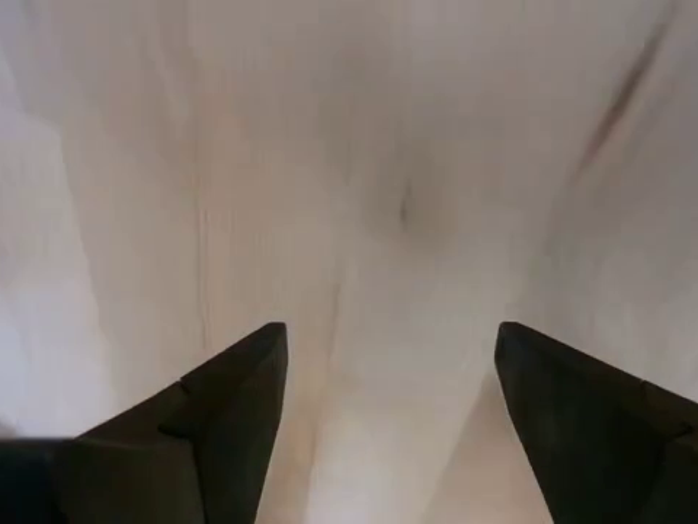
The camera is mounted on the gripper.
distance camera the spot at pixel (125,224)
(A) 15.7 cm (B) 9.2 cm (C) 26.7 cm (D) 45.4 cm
A
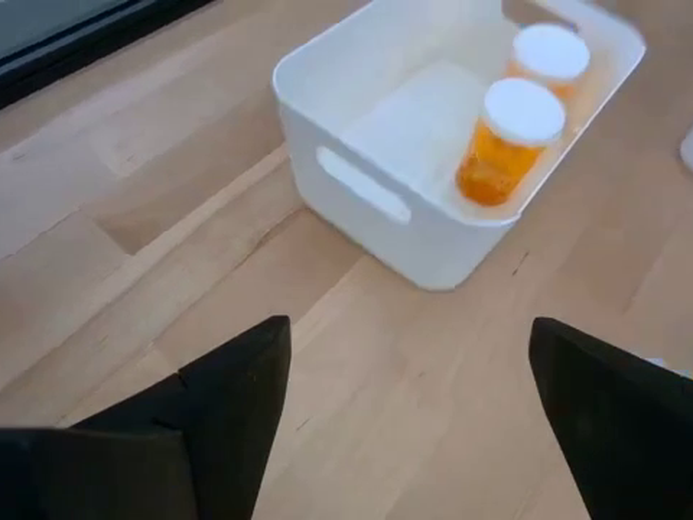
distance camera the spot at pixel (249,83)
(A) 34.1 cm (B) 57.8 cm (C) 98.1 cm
A
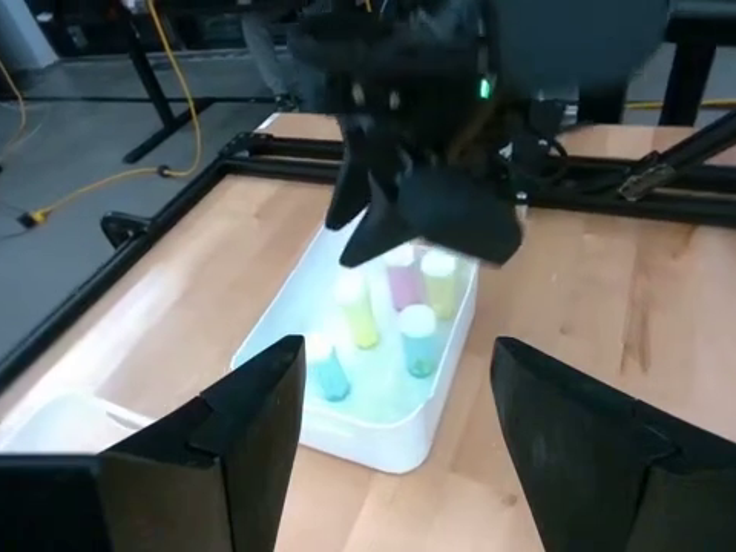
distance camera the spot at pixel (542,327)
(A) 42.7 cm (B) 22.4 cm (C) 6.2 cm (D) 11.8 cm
A
